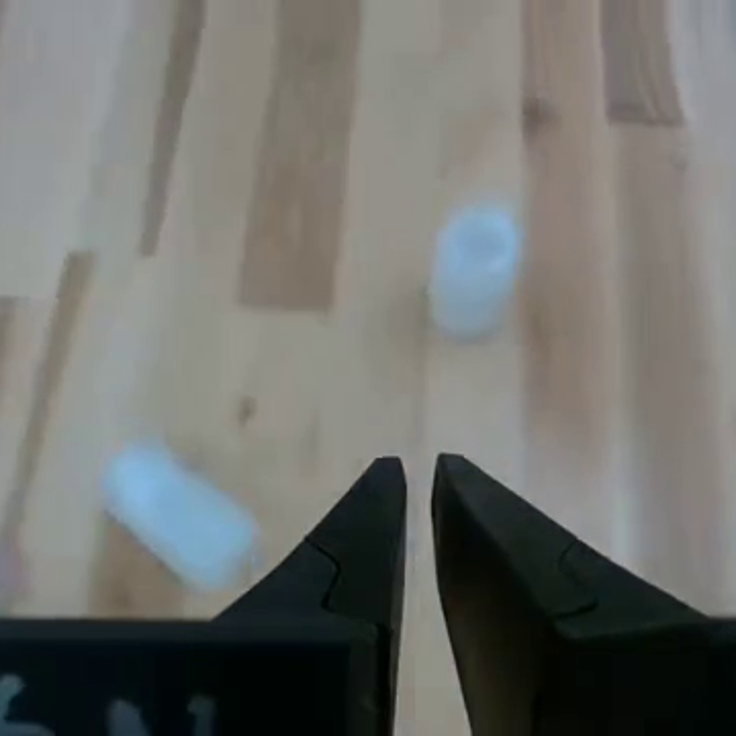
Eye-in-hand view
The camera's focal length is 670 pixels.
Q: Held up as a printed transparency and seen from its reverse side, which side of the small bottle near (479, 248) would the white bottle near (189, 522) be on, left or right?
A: right
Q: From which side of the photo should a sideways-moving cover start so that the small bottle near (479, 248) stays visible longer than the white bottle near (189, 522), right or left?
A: left
